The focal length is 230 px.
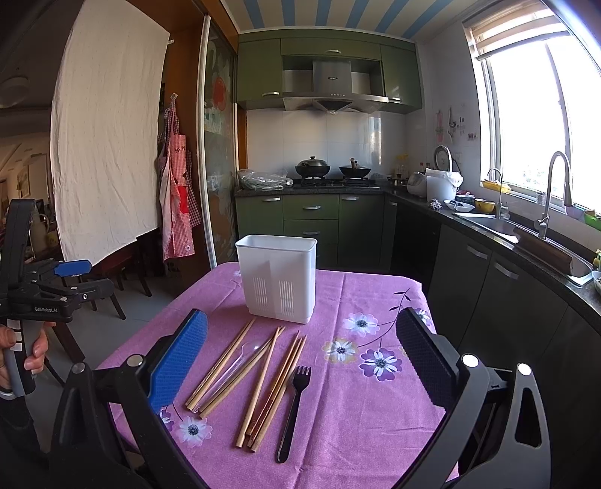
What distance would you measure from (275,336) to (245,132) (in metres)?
2.249

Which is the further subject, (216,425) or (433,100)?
(433,100)

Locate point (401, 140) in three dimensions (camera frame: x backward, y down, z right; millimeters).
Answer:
(-2170, -1189, 1131)

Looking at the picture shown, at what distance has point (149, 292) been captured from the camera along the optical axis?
1.764m

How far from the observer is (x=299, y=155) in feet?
7.304

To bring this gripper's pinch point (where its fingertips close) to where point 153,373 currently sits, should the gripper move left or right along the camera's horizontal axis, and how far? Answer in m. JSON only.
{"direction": "left", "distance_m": 0.054}

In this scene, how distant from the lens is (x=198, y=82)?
1.029 metres

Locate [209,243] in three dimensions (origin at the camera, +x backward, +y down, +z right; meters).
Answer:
(-1.398, -0.030, -0.567)

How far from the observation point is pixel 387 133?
2.152m

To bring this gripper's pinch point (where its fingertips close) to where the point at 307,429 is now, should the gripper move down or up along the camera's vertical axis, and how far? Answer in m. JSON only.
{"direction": "down", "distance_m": 0.194}

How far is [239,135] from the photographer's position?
6.516ft

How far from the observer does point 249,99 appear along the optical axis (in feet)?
5.607

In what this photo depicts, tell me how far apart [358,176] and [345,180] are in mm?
127

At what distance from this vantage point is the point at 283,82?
166.8 centimetres

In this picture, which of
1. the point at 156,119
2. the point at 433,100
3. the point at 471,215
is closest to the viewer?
the point at 471,215

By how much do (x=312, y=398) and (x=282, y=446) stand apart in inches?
3.49

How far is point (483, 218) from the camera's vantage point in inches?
37.32

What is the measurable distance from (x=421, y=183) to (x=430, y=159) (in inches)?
25.52

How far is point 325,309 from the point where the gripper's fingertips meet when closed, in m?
0.367

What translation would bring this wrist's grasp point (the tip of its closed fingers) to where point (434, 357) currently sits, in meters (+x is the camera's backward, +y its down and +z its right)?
(0.058, 0.006, 0.052)

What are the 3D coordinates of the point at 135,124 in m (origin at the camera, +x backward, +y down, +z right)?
(-0.900, -0.683, -0.902)

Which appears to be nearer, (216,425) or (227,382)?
(216,425)

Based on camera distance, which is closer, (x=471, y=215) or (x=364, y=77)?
(x=471, y=215)

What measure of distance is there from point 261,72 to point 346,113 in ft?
3.187

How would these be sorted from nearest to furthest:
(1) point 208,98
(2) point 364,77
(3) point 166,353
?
(3) point 166,353
(1) point 208,98
(2) point 364,77

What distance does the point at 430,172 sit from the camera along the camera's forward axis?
124.4 cm

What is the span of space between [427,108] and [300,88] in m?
1.272
